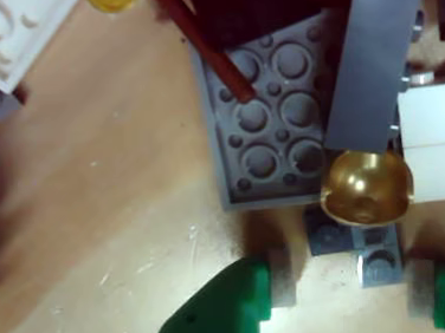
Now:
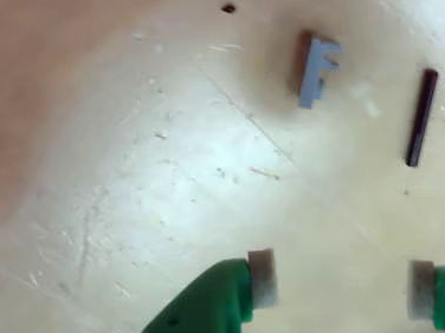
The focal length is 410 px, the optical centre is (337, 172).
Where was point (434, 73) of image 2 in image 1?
out of view
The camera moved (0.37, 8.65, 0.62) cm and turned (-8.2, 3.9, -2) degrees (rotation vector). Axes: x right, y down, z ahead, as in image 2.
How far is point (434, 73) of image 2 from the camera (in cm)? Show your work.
Match in image 1: out of view, so can't triangulate
Estimated depth ≈ 16.8 cm
